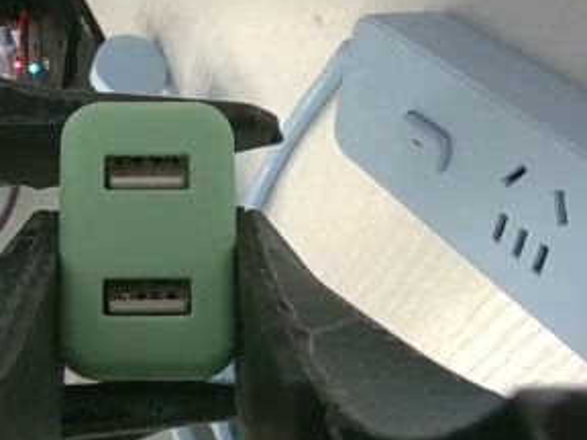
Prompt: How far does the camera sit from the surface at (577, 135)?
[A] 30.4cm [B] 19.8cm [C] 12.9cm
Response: [B]

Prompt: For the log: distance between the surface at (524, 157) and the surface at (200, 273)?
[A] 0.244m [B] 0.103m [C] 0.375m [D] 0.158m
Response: [B]

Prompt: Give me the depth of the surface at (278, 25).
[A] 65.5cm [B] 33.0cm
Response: [B]

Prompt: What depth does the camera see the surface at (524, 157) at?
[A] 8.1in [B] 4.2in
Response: [A]

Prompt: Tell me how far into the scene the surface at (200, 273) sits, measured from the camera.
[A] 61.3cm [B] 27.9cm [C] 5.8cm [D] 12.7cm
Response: [D]

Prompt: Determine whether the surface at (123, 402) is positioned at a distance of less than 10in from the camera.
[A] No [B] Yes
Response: [B]

